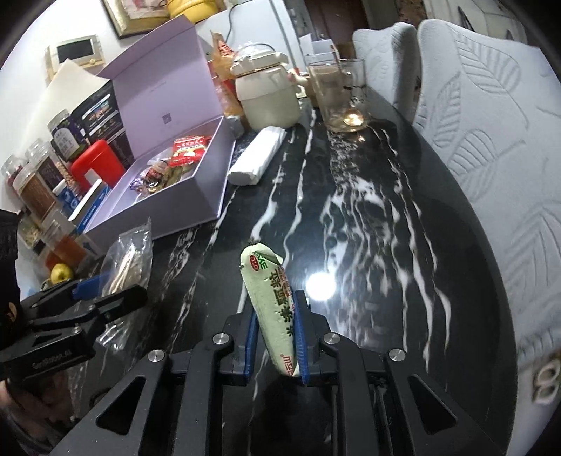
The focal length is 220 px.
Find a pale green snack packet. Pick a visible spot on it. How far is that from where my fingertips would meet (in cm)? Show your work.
Where the fingertips would meet: pixel (277, 298), depth ≈ 12.9 cm
Pale green snack packet: pixel (270, 291), depth ≈ 9.5 cm
Forward = object depth - fingertip depth = 9.5 - 12.9 = -3.4 cm
Right of the fingertips ≈ -0.3 cm
Down from the fingertips ≈ -1.3 cm
Straight-line distance = √(forward² + right² + down²) = √((-3.4)² + (-0.3)² + (-1.3)²) = 3.7 cm
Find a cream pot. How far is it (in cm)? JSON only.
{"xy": [267, 95], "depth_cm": 28.2}
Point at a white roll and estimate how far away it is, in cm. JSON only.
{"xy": [255, 155], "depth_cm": 26.4}
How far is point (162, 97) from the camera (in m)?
0.312
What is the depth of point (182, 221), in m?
0.233
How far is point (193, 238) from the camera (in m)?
0.225
